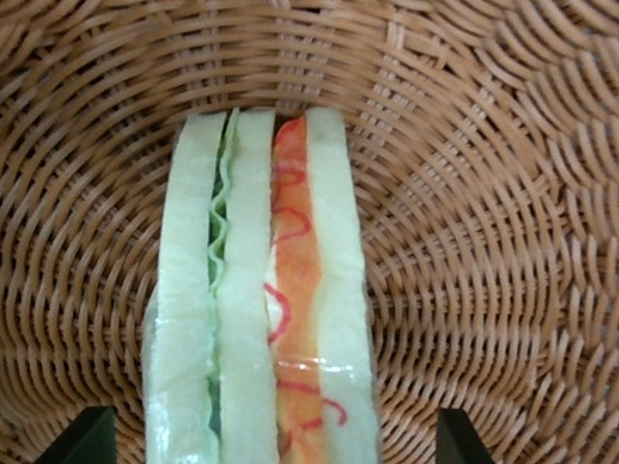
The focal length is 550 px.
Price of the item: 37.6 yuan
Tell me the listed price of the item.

37.6 yuan

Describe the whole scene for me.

A wrapped sandwich with a wavy green layer and an orange filling with red squiggles sits in a woven brown wicker basket. Two dark gripper tips poke in at the bottom edge of the view, one on each side of the sandwich.

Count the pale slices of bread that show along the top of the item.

Three pale slices of bread are visible.

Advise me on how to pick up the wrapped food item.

Grip it gently across its sides so the soft layers aren't squashed and the wrapping doesn't slip.

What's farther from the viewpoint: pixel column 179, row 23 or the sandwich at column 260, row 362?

pixel column 179, row 23

